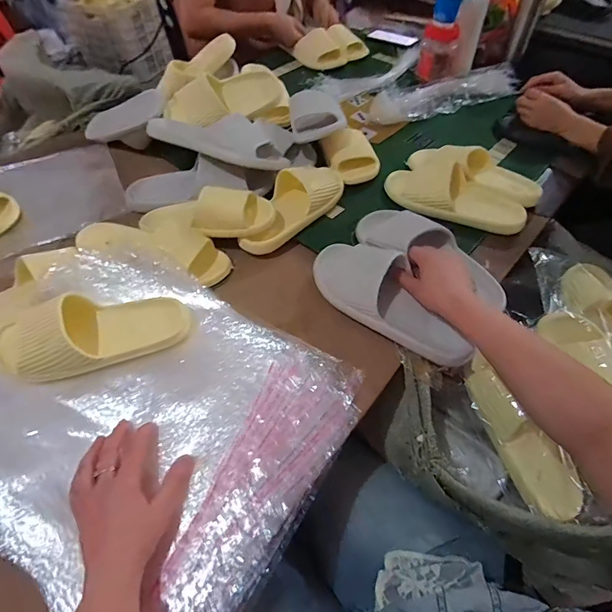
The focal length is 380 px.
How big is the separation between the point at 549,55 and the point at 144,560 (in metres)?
1.526

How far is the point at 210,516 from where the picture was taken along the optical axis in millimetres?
418

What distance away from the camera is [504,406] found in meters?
0.542

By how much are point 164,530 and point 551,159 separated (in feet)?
3.258

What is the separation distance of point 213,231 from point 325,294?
22.1 cm

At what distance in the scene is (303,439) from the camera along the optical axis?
46.9 centimetres

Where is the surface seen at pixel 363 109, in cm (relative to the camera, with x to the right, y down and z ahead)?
(15.4, -51.6, 99.2)

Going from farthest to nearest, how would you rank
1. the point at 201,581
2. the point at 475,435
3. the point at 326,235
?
the point at 326,235 > the point at 475,435 > the point at 201,581

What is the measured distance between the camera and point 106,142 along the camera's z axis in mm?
892

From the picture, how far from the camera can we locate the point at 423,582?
45.0 cm

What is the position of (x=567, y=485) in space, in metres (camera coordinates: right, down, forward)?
(0.348, 0.239, 0.499)

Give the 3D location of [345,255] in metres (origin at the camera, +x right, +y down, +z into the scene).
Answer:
(0.062, -0.078, 0.584)

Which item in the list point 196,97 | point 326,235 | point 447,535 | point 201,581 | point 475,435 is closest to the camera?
point 201,581

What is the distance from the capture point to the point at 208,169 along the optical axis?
28.70 inches

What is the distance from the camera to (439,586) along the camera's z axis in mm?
444

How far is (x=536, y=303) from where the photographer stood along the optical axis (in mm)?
631

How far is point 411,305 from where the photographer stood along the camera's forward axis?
569mm

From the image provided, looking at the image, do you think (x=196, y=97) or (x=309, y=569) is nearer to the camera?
(x=309, y=569)

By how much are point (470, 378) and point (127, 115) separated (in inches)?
34.68

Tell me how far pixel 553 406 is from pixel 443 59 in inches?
38.40

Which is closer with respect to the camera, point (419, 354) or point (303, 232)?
point (419, 354)

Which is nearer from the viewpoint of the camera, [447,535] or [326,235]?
[447,535]

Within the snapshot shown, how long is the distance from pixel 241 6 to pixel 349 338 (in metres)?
1.105
